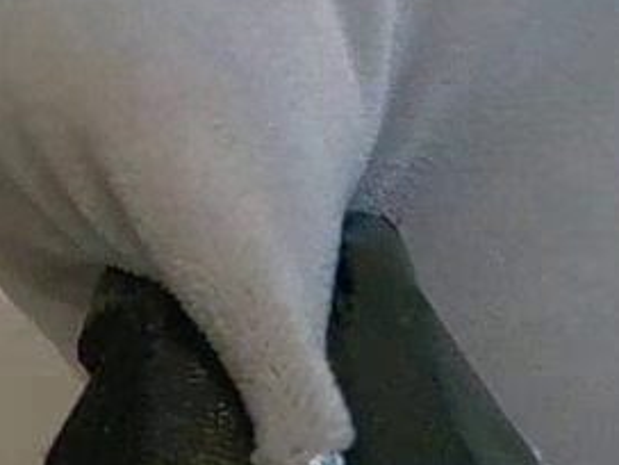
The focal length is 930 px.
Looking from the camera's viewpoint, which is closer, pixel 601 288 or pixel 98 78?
pixel 98 78

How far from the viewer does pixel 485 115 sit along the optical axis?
0.11 metres

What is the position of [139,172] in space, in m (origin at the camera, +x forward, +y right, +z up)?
(0.070, -0.013, 0.004)

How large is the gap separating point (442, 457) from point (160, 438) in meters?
0.02

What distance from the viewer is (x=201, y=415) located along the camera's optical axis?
64 mm

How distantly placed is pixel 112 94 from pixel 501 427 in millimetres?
38

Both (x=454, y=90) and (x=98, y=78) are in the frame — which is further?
(x=454, y=90)

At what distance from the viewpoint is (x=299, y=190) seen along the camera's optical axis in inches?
2.77

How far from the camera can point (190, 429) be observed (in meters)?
0.06

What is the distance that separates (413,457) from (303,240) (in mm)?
17

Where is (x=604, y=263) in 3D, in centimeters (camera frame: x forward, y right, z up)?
(10.3, 3.1, -0.3)

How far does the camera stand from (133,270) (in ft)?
0.25

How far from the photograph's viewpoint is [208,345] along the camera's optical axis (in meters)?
0.07

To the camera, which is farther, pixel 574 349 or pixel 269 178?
pixel 574 349

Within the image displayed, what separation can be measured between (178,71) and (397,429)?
0.03 metres

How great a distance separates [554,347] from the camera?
10.1 cm

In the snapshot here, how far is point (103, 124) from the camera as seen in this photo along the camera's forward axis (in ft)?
0.24

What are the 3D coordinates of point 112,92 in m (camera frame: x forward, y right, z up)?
(0.073, -0.016, 0.011)

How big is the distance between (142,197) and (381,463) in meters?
0.03

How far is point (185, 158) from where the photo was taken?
0.225 feet

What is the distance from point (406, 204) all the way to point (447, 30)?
0.02 metres
